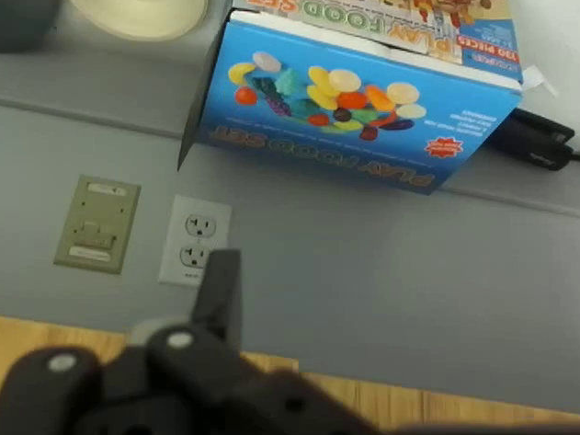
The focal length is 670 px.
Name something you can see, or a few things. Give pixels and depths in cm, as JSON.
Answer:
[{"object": "blue play-food box", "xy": [358, 106], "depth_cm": 64.7}]

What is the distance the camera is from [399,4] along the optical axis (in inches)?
25.11

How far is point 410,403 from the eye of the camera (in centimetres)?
34.6

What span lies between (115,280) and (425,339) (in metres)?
0.351

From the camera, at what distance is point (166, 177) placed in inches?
31.59

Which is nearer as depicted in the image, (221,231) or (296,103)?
(296,103)

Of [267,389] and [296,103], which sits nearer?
[267,389]

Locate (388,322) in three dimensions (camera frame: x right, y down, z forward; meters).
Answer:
(0.112, 0.119, 0.773)

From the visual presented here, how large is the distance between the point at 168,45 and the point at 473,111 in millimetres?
393

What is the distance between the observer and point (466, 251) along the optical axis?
844 mm

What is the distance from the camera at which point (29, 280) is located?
27.74 inches

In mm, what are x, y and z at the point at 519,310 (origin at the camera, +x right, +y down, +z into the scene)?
(276, 111, 818)

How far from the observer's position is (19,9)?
0.776 m

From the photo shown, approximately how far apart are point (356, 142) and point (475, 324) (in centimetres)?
27.0

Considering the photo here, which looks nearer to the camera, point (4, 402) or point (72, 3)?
point (4, 402)

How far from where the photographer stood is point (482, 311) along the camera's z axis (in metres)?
0.807

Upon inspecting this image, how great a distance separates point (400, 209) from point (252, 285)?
0.223 m

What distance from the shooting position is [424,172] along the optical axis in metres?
0.738
